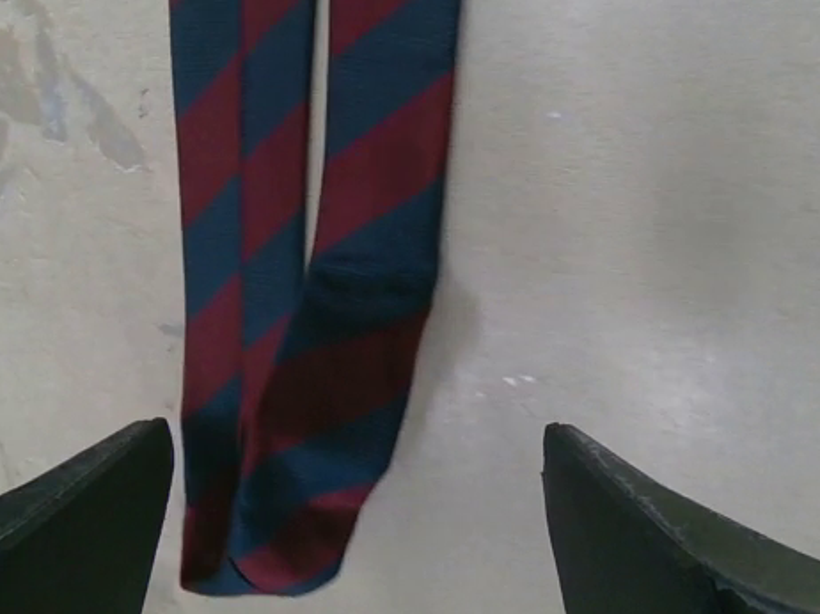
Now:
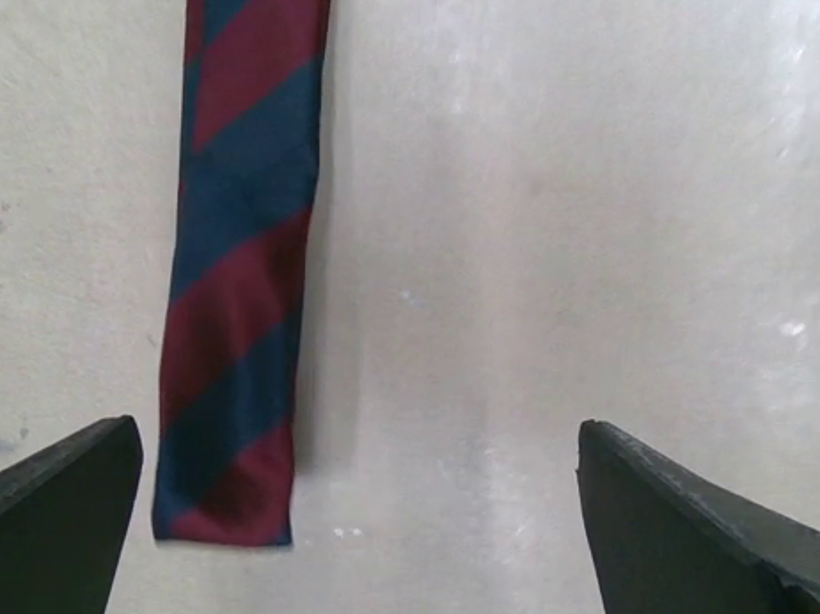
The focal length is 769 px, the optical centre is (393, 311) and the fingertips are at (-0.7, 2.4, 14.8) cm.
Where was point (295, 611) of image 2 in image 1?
[472, 465]
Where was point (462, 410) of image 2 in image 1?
[611, 264]
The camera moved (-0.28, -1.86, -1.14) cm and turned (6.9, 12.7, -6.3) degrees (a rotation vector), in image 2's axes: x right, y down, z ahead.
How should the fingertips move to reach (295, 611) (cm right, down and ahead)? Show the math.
Match in image 1: (472, 465)
Lens distortion: small
Corrected for the turn = (472, 465) rotated by (-6.9, -12.7, 6.3) degrees = (277, 564)
Shift in y = 564 - 611 = -47 px
Pixels from centre = 564 - 311 = 253 px
Depth = (focal length * move down - pixels from centre * move ahead) / shift = (769 * (-1.86) - 253 * (-1.14)) / (-47) = (-1430.34 - (-288.42)) / (-47) = -1141.92 / (-47) = 24.3 cm
Right of the camera = (x - centre x) * depth / focal length = (295 - 393) * 24.3 / 769 = -3.1 cm
Down from the camera = (y - centre y) * depth / focal length = (611 - 311) * 24.3 / 769 = 9.5 cm
Offset = (right, down, depth) - fingertips = (-3.1, 9.5, 24.3) - (-0.7, 2.4, 14.8) = (-2.4, 7.1, 9.5) cm
Would the fingertips close on that exact spot? no
